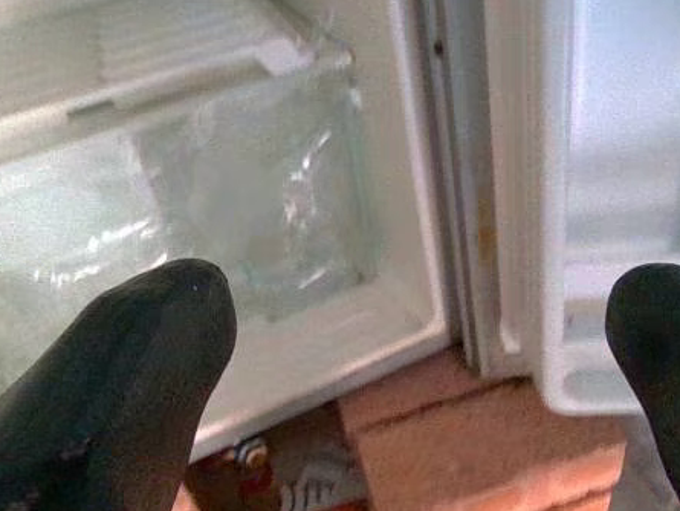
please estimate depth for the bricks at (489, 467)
about 472 mm
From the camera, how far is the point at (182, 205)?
about 484 mm
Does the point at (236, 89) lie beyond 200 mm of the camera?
yep
